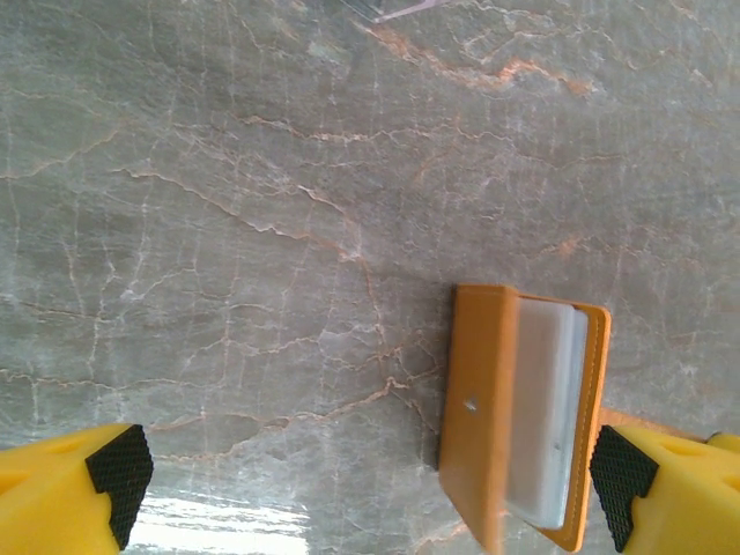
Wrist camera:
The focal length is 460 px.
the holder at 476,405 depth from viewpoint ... 21.3 cm.
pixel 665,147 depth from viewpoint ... 34.5 cm.
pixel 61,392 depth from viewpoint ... 15.4 cm.
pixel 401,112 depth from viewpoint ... 21.7 cm.
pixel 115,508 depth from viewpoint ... 8.3 cm.
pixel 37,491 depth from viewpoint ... 6.5 cm.
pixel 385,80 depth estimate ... 21.1 cm.
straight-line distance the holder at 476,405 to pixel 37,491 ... 18.1 cm.
